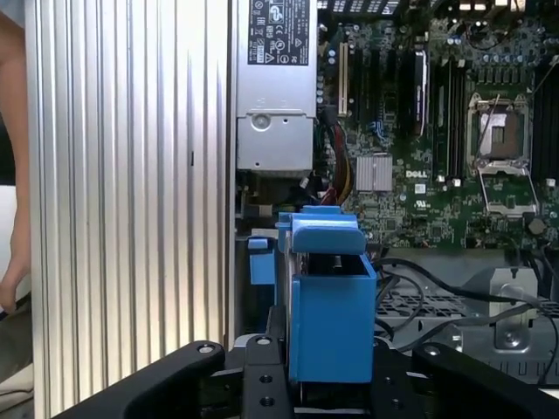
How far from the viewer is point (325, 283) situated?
9.2cm

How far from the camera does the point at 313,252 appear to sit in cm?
9.0

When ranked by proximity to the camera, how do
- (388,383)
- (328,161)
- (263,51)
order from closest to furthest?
(388,383) < (263,51) < (328,161)

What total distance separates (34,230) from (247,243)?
1.060 feet

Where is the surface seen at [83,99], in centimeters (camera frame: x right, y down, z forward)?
(-25.0, -14.6, 43.9)

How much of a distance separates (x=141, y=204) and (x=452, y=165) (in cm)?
38.8

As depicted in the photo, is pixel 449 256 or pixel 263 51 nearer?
pixel 263 51

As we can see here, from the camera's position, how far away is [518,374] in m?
0.357

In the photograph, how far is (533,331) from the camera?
14.02 inches

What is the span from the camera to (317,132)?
1.283 ft

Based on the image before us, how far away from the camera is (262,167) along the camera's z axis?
286 mm

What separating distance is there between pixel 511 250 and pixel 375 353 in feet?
1.387

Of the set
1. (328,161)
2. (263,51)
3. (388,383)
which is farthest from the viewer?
(328,161)

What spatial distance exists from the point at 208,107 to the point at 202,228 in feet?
0.510

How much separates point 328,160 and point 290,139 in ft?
0.491

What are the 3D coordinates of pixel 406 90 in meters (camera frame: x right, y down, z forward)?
(0.144, -0.140, 0.389)

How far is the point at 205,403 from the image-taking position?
0.328ft

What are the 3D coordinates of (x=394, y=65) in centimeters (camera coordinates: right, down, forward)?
(14.2, -18.4, 42.3)

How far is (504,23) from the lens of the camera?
1.379 ft

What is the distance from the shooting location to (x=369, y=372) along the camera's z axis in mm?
92

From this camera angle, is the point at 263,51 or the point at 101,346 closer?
the point at 263,51

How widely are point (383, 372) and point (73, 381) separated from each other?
1.605 feet
